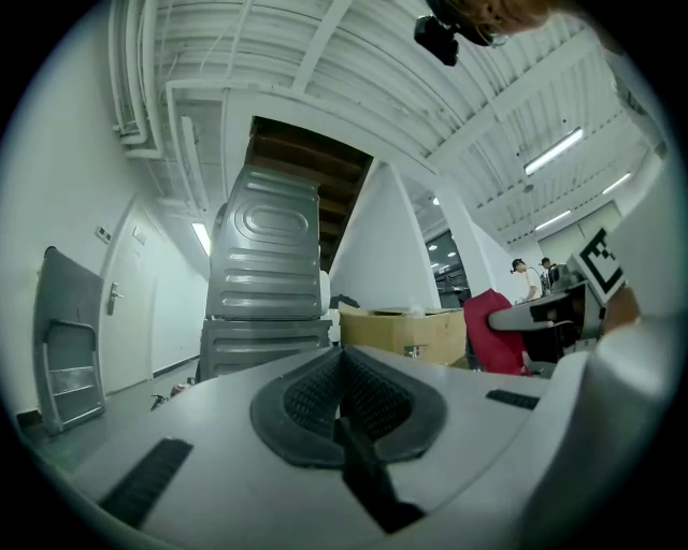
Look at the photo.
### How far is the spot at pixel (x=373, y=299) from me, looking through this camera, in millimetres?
approximately 1600 millimetres

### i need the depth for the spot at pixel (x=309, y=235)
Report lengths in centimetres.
approximately 79.9 centimetres

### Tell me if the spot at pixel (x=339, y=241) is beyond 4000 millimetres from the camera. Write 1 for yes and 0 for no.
0

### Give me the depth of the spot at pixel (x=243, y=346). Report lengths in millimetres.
approximately 507 millimetres

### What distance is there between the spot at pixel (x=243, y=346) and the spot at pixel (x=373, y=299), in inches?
approximately 50.8 inches

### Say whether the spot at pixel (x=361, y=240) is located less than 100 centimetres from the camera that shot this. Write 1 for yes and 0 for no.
0

